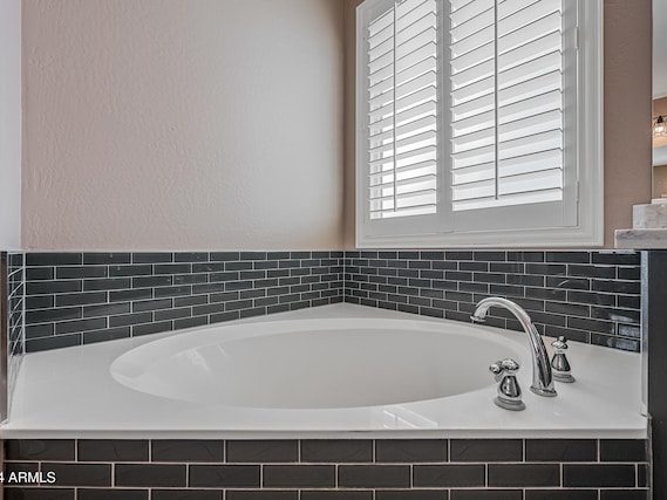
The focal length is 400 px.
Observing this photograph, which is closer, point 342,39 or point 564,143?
point 564,143

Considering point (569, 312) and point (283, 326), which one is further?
point (283, 326)

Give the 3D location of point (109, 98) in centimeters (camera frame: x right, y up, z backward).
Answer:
(-86, 58, -158)

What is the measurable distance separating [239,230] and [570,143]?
4.69ft

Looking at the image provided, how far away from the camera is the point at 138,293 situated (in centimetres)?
167

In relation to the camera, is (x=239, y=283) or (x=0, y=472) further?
(x=239, y=283)

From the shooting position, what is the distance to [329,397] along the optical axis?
5.92 ft

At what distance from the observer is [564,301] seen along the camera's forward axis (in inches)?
58.5

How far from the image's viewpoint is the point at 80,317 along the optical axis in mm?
1540

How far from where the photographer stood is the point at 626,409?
835mm

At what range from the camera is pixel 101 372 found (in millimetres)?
1179

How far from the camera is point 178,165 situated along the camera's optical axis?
175 centimetres

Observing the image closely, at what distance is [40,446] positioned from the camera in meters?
0.80

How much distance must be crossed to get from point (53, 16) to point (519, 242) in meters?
1.92

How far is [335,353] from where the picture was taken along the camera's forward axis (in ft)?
6.18

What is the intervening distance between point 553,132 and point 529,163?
141 mm

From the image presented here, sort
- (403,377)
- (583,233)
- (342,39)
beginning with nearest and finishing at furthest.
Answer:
(583,233) < (403,377) < (342,39)

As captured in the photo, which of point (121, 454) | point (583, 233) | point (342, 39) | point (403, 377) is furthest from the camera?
point (342, 39)

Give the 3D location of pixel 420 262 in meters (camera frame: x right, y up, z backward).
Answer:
(0.44, -0.06, -2.02)

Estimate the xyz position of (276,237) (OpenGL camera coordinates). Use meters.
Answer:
(-0.29, 0.07, -2.09)

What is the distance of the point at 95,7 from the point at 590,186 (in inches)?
75.8

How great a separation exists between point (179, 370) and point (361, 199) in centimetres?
128

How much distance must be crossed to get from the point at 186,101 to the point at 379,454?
1606 millimetres
